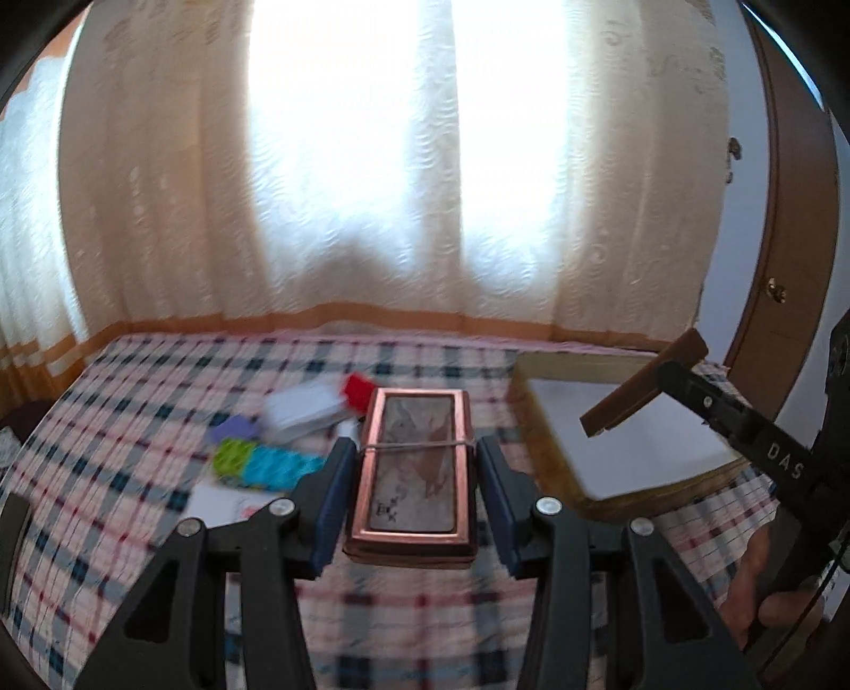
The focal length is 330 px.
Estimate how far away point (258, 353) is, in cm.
40.2
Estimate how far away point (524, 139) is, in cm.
30.3
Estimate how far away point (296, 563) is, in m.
0.061
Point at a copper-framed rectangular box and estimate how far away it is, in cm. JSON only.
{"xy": [435, 537], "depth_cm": 8.4}
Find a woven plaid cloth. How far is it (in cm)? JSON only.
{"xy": [467, 621], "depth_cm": 15.6}
